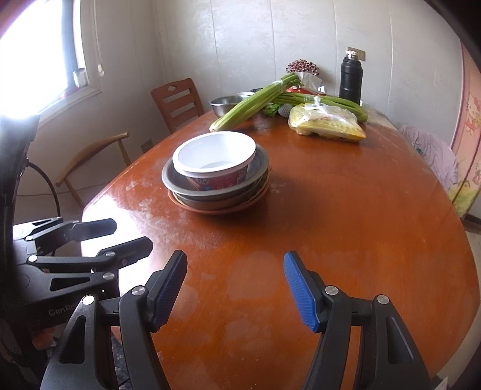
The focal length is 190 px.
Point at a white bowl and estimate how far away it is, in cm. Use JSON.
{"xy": [209, 153], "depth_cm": 27.1}
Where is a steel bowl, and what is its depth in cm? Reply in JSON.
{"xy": [221, 104], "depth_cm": 52.1}
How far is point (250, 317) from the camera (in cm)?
15.8
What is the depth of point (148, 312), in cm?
6.5
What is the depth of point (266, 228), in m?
0.239
